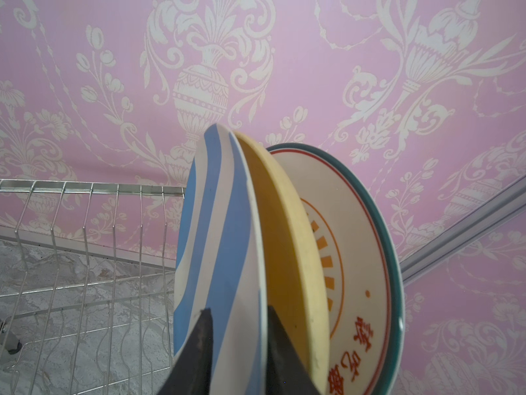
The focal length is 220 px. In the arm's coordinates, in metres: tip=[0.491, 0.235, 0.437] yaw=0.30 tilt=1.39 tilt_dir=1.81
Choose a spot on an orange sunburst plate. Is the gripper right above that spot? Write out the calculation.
Orange sunburst plate: pixel (360, 255)
Where the gripper would land: (236, 320)
Offset right in the image: about 0.071 m
Offset up in the image: about 0.038 m
Image right, in the arm's axes = (cos(yaw), sin(yaw)) = (cos(0.30), sin(0.30)) = (0.955, 0.296)
Image up, in the arm's axes = (-sin(yaw), cos(yaw)) = (-0.296, 0.955)
Move = offset right * image right + offset up * image up = 0.071 * (0.955, 0.296) + 0.038 * (-0.296, 0.955) = (0.057, 0.057) m
Goal = tip + move = (0.491, 0.235) + (0.057, 0.057) = (0.548, 0.292) m
Length of the move = sqrt(0.057^2 + 0.057^2) = 0.081 m
Lined up (within 0.02 m)? 0.081 >= 0.02, so no
